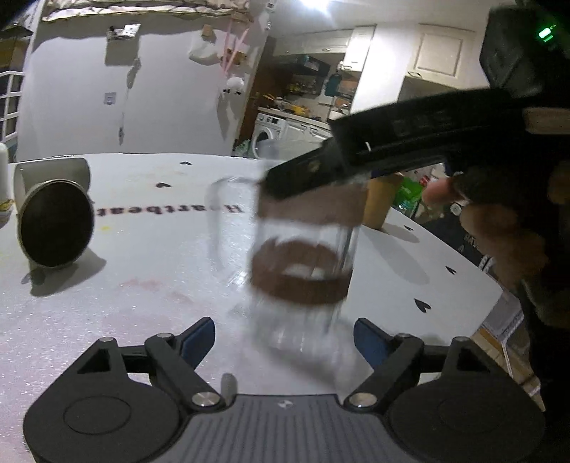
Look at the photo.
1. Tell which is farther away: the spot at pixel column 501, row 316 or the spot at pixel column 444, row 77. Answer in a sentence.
The spot at pixel column 501, row 316, it's more distant.
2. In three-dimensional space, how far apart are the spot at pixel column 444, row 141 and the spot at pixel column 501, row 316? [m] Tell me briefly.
approx 2.0 m
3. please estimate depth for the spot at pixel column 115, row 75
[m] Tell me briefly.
0.8 m, roughly.
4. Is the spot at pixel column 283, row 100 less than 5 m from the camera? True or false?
true
